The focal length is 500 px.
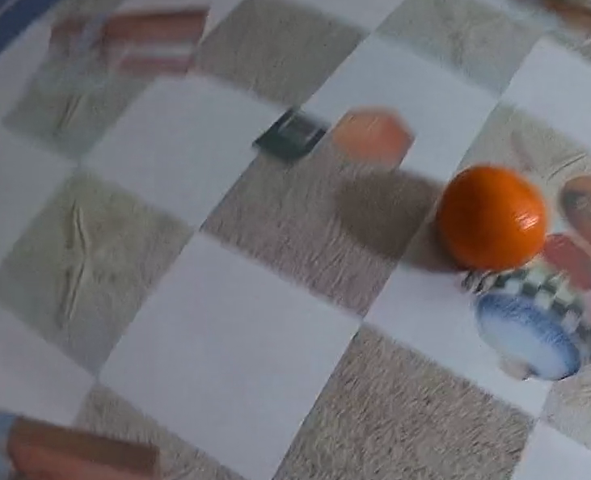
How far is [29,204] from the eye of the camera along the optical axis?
0.18 metres

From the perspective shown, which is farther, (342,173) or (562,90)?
(562,90)

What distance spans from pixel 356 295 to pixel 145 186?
8.9cm

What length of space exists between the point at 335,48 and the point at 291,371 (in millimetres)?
143

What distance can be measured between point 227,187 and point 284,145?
1.07 inches

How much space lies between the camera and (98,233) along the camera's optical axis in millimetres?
174

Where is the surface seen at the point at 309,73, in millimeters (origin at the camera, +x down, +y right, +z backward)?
(-72, 3, -206)

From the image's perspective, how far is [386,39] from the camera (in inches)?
8.47

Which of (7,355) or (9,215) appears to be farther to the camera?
(9,215)

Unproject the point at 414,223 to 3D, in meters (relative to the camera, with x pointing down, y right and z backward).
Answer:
(-0.006, 0.041, -0.172)

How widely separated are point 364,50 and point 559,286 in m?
0.13

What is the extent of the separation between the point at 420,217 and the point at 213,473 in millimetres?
110

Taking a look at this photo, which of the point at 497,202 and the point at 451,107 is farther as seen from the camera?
the point at 451,107

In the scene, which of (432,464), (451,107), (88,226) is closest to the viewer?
(432,464)

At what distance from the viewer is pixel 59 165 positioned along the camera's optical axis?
19.1 cm

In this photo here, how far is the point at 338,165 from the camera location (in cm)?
18.3

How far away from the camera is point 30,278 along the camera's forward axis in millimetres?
167

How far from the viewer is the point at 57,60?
0.22 metres

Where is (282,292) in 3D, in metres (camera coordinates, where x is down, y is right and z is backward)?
(0.017, -0.004, -0.160)

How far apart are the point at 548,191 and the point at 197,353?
14.4cm

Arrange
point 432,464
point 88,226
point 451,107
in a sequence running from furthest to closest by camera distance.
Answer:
point 451,107 > point 88,226 > point 432,464

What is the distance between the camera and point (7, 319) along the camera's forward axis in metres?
0.16

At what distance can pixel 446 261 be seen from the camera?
16.5 cm
